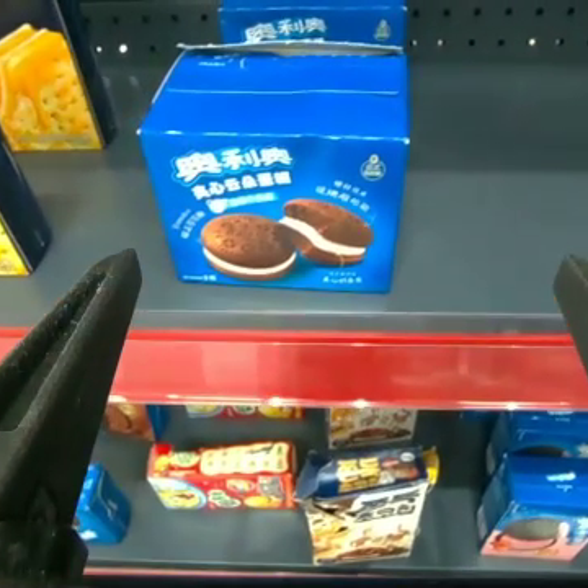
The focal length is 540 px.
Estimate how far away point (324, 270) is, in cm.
26.2
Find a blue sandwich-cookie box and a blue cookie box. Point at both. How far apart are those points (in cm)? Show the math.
Blue sandwich-cookie box: at (551, 500), depth ~ 47.5 cm
Blue cookie box: at (270, 123), depth ~ 21.8 cm
Gap across the image ~ 34.1 cm
Depth gap = 47.5 - 21.8 = 25.7 cm
Total distance = sqrt(gap across the image**2 + depth gap**2) = sqrt(34.1**2 + 25.7**2) = 42.7 cm
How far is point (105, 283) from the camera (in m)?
0.110
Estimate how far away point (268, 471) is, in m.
0.538
